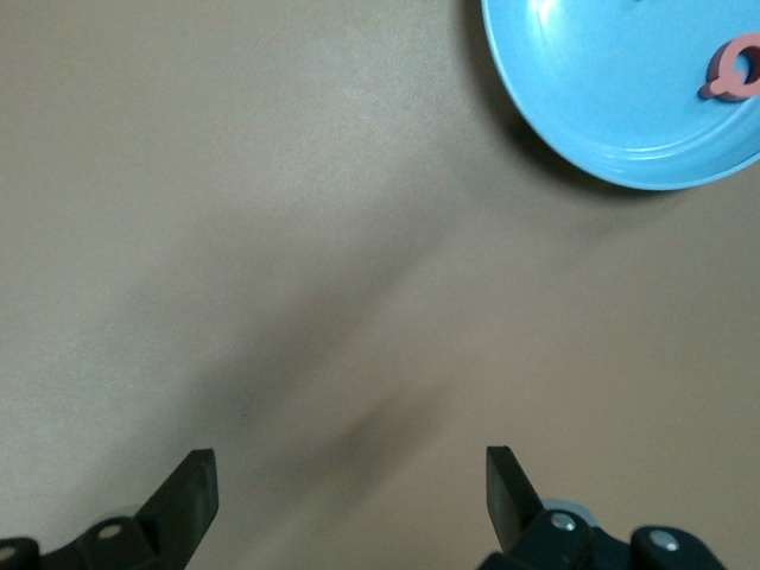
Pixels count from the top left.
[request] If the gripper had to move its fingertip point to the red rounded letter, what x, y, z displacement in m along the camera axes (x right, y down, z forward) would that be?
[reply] (0.194, -0.174, 0.075)
